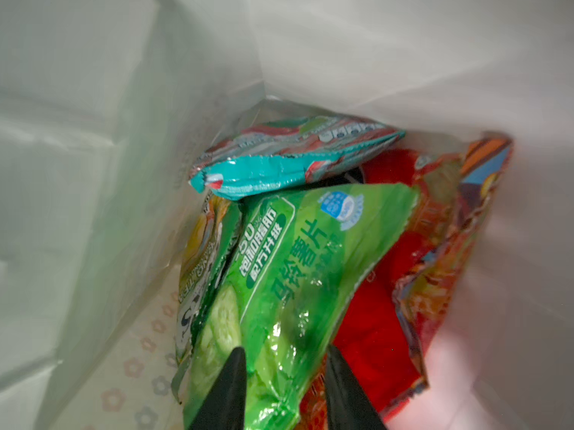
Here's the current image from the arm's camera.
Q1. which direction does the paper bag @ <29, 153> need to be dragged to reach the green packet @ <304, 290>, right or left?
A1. right

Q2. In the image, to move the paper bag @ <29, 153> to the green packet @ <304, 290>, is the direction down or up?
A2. down

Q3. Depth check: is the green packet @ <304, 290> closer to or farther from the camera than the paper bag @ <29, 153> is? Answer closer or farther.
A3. farther

